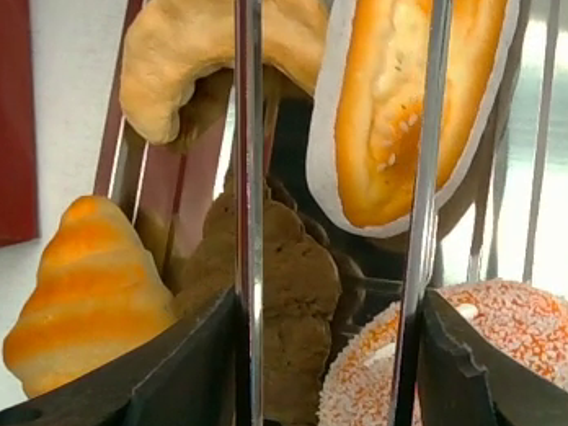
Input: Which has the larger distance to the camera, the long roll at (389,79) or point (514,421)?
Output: The long roll at (389,79)
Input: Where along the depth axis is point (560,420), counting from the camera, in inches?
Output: About 2.8 inches
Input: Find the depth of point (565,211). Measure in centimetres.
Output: About 26.1 centimetres
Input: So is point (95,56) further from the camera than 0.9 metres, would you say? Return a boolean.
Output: False
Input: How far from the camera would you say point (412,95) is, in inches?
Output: About 9.5 inches
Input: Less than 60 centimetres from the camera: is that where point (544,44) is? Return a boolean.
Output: True
